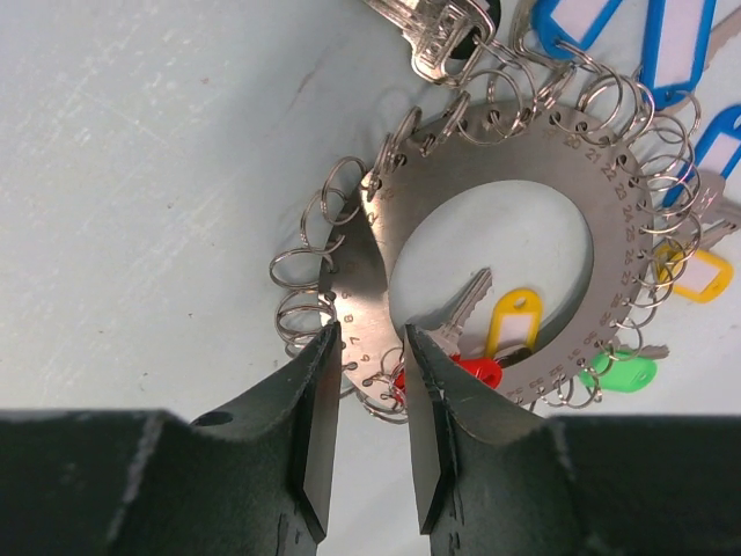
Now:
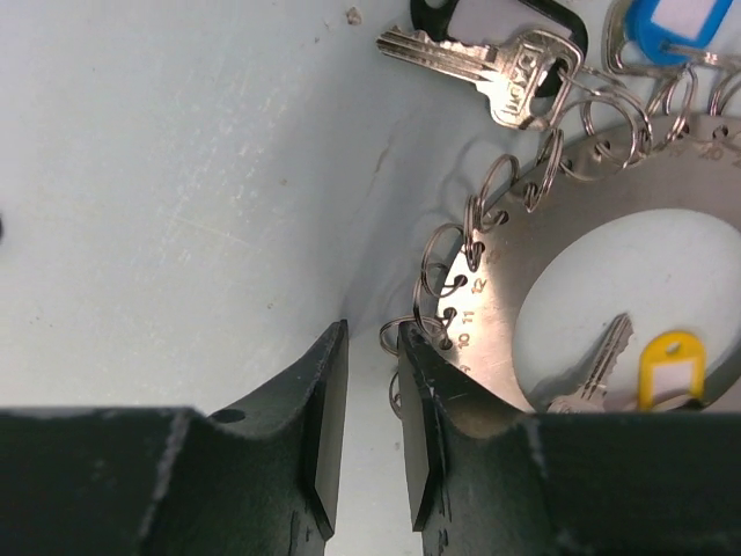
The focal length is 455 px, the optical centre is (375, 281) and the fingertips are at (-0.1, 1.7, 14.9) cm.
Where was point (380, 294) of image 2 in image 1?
[282, 212]
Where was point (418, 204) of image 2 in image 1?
[333, 131]
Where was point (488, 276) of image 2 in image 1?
[380, 211]
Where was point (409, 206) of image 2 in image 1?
[324, 132]
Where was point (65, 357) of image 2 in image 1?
out of view
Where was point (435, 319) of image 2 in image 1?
[328, 242]
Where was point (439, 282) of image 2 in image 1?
[336, 208]
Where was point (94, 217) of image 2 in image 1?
out of view
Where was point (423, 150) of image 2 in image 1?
[345, 81]
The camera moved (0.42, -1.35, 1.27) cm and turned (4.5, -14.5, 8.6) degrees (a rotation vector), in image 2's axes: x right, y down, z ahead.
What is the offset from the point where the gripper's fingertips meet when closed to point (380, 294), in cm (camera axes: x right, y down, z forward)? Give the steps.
In image 1: (282, 212)
Lens distortion: small
With the camera's turn undone = (282, 212) rotated by (-4.5, 14.5, -8.6) degrees = (392, 255)
Shift in y = 255 - 294 = -39 px
Pixels from centre = 255 - 281 = -26 px
Depth = (focal length × move down - pixels from centre × move ahead) / shift = (455 × (-1.35) - (-26) × 1.27) / (-39) = (-614.25 - (-33.02)) / (-39) = -581.23 / (-39) = 14.9 cm
Right of the camera = (x - centre x) × depth / focal length = (380 - 375) × 14.9 / 455 = 0.2 cm
Down from the camera = (y - centre y) × depth / focal length = (294 - 281) × 14.9 / 455 = 0.4 cm
From the fingertips = (right, down, depth) - fingertips = (0.2, 0.4, 14.9) - (-0.1, 1.7, 14.9) = (0.3, -1.3, 0.0) cm
Would closing now pinch that exact spot? maybe
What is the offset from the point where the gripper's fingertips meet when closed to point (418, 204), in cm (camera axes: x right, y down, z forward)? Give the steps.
In image 1: (333, 131)
Lens distortion: small
With the camera's turn undone = (333, 131) rotated by (-4.5, 14.5, -8.6) degrees = (429, 169)
Shift in y = 169 - 204 = -35 px
Pixels from centre = 169 - 281 = -112 px
Depth = (focal length × move down - pixels from centre × move ahead) / shift = (455 × (-1.35) - (-112) × 1.27) / (-35) = (-614.25 - (-142.24)) / (-35) = -472.01 / (-35) = 13.5 cm
Right of the camera = (x - centre x) × depth / focal length = (418 - 375) × 13.5 / 455 = 1.3 cm
Down from the camera = (y - centre y) × depth / focal length = (204 - 281) × 13.5 / 455 = -2.3 cm
From the fingertips = (right, down, depth) - fingertips = (1.3, -2.3, 13.5) - (-0.1, 1.7, 14.9) = (1.4, -4.0, -1.4) cm
Would closing now pinch that exact spot? no
